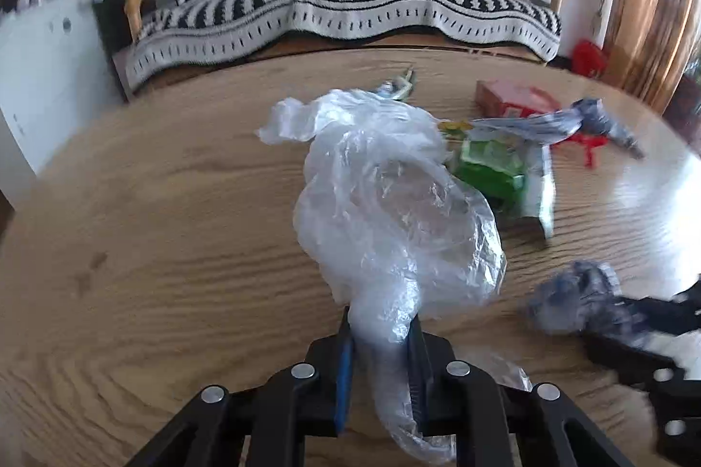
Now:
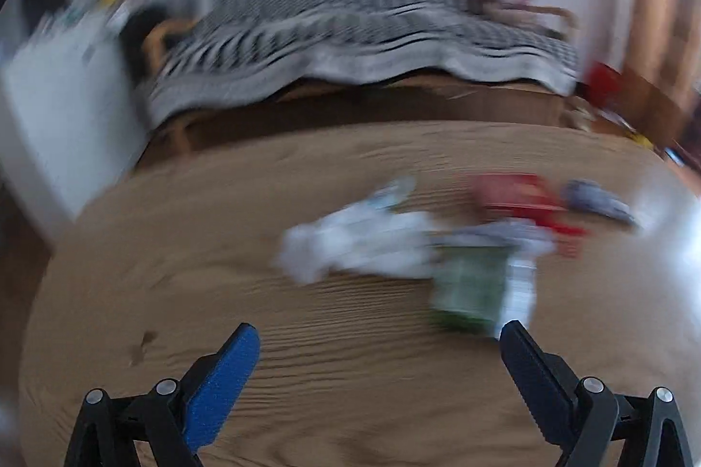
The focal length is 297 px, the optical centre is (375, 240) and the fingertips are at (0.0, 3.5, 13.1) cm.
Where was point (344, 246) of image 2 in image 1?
[345, 122]
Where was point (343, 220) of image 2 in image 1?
[340, 101]
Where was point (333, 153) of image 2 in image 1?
[323, 69]
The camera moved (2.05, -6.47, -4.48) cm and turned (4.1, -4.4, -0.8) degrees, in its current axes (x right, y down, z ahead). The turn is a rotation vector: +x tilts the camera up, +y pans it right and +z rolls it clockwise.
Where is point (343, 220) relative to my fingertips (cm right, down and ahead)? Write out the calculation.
Same point in image 1: (340, 101)
Lens distortion: too large to triangulate
Estimated depth ≈ 23.9 cm
Right of the camera = (x − centre x) × depth ÷ focal length = (343 − 375) × 23.9 ÷ 297 = -2.6 cm
Down from the camera = (y − centre y) × depth ÷ focal length = (220 − 240) × 23.9 ÷ 297 = -1.6 cm
Offset = (right, down, depth) − fingertips = (-2.6, -1.6, 23.9) − (0.0, 3.5, 13.1) = (-2.6, -5.1, 10.8) cm
Would closing now pinch that exact spot? no
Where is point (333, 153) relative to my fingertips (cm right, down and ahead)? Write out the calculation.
Same point in image 1: (323, 69)
Lens distortion: too large to triangulate
Estimated depth ≈ 34.8 cm
Right of the camera ≈ -5.1 cm
Down from the camera ≈ -10.6 cm
Offset = (right, down, depth) − fingertips = (-5.1, -10.6, 34.8) − (0.0, 3.5, 13.1) = (-5.1, -14.1, 21.7) cm
Would closing now pinch that exact spot? no
